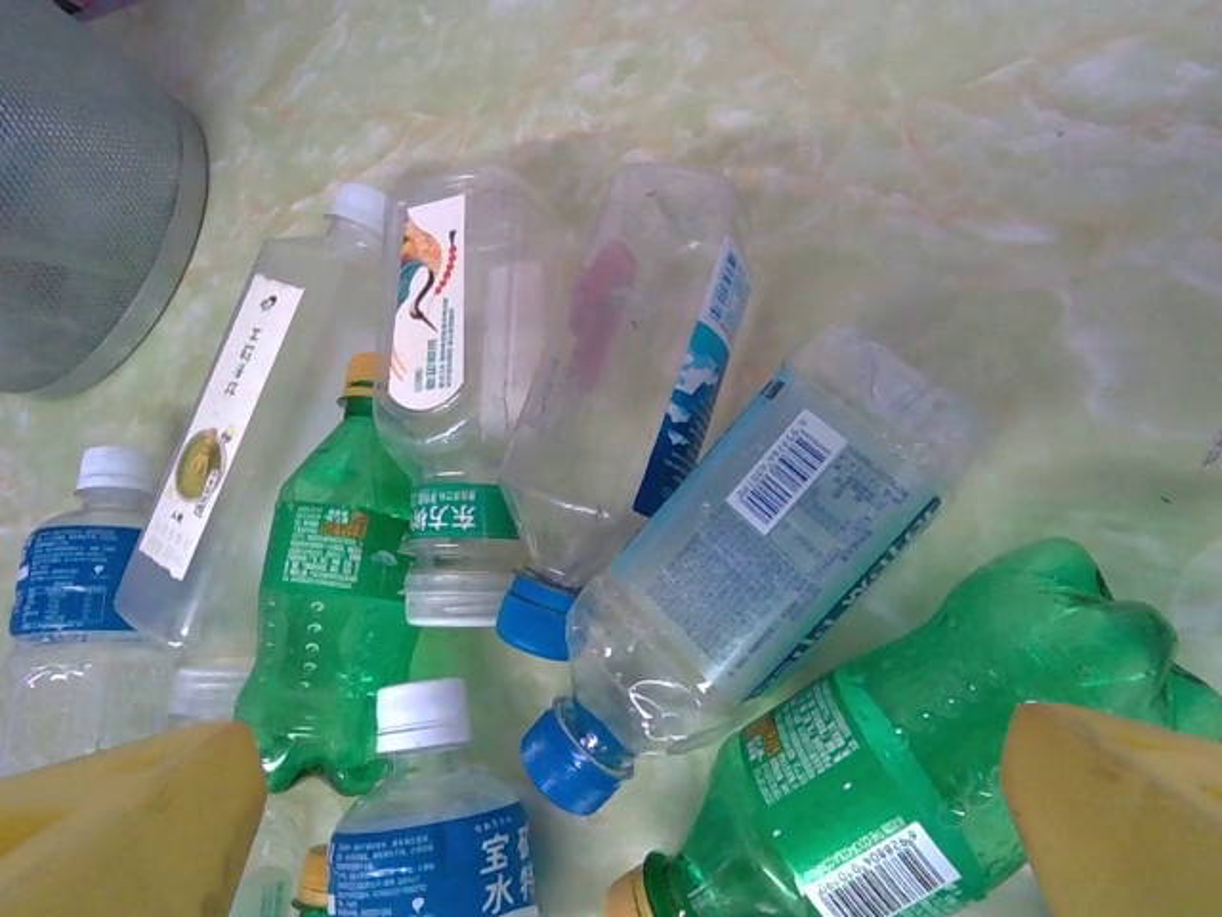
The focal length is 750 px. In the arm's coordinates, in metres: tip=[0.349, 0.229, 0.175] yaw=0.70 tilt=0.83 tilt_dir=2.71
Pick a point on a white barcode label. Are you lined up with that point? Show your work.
White barcode label: at (799, 457)
Spot straight below the gripper: (812, 717)
Gap right in the image ~ 0.004 m
Gap up in the image ~ 0.065 m
Image right, in the arm's axes = (cos(yaw), sin(yaw)) = (cos(0.70), sin(0.70)) = (0.765, 0.644)
Image up, in the arm's axes = (-sin(yaw), cos(yaw)) = (-0.644, 0.765)
Move = gap right * image right + gap up * image up = 0.004 * (0.765, 0.644) + 0.065 * (-0.644, 0.765) = (-0.039, 0.052) m
Target = tip + move = (0.349, 0.229) + (-0.039, 0.052) = (0.310, 0.281) m
Distance to move = sqrt((-0.039)**2 + 0.052**2) = 0.065 m
Lined up (within 0.02 m)? 0.065 >= 0.02, so no
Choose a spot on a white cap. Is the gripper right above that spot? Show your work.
White cap: at (422, 715)
Spot straight below the gripper: (812, 717)
Gap right in the image ~ -0.128 m
Gap up in the image ~ 0.000 m
Image right, in the arm's axes = (cos(yaw), sin(yaw)) = (cos(0.70), sin(0.70)) = (0.765, 0.644)
Image up, in the arm's axes = (-sin(yaw), cos(yaw)) = (-0.644, 0.765)
Move = gap right * image right + gap up * image up = -0.128 * (0.765, 0.644) + 0.000 * (-0.644, 0.765) = (-0.098, -0.082) m
Target = tip + move = (0.349, 0.229) + (-0.098, -0.082) = (0.251, 0.147) m
Distance to move = sqrt((-0.098)**2 + (-0.082)**2) = 0.128 m
Lined up (within 0.02 m)? 0.128 >= 0.02, so no
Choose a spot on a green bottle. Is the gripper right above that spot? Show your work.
Green bottle: at (337, 639)
Spot straight below the gripper: (812, 717)
Gap right in the image ~ -0.160 m
Gap up in the image ~ 0.025 m
Image right, in the arm's axes = (cos(yaw), sin(yaw)) = (cos(0.70), sin(0.70)) = (0.765, 0.644)
Image up, in the arm's axes = (-sin(yaw), cos(yaw)) = (-0.644, 0.765)
Move = gap right * image right + gap up * image up = -0.160 * (0.765, 0.644) + 0.025 * (-0.644, 0.765) = (-0.139, -0.084) m
Target = tip + move = (0.349, 0.229) + (-0.139, -0.084) = (0.210, 0.145) m
Distance to move = sqrt((-0.139)**2 + (-0.084)**2) = 0.162 m
Lined up (within 0.02 m)? 0.162 >= 0.02, so no
